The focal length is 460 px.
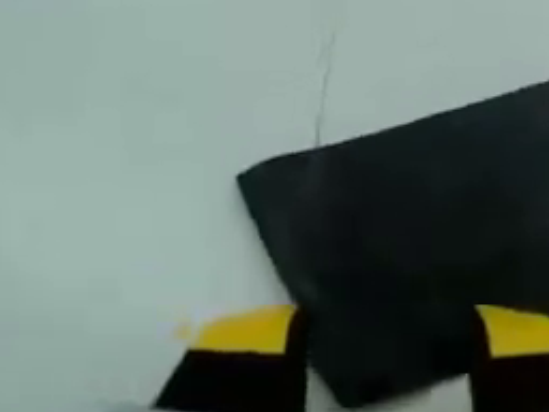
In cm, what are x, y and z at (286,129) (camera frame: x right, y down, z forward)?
(0.4, -2.9, 17.1)

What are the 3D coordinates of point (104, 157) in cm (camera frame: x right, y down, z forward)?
(-6.8, -1.6, 17.0)

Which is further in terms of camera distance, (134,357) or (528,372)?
(134,357)

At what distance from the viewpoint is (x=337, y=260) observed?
0.142m

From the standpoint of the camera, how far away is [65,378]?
0.433 feet

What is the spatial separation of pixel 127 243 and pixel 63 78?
0.094 metres

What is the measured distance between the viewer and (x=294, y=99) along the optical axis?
0.582ft

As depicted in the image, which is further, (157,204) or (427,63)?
(427,63)

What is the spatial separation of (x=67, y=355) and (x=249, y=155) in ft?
0.323

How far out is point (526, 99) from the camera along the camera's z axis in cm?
16.6

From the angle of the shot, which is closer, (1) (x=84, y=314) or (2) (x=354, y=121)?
(1) (x=84, y=314)

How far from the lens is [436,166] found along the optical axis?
154mm

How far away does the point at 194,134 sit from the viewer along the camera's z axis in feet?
0.566

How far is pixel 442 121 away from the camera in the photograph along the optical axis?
0.163m

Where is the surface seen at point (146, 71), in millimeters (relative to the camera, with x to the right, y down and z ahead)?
(-59, -56, 190)

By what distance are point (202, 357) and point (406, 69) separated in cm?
14.5

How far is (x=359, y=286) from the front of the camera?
13.8 centimetres

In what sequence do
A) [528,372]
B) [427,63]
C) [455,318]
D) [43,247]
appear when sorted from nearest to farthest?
[528,372] < [455,318] < [43,247] < [427,63]

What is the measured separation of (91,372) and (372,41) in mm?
176

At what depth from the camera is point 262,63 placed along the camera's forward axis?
0.188 metres

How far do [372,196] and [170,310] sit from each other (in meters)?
0.077

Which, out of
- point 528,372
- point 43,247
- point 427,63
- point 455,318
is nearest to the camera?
point 528,372

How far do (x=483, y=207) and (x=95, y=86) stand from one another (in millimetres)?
168
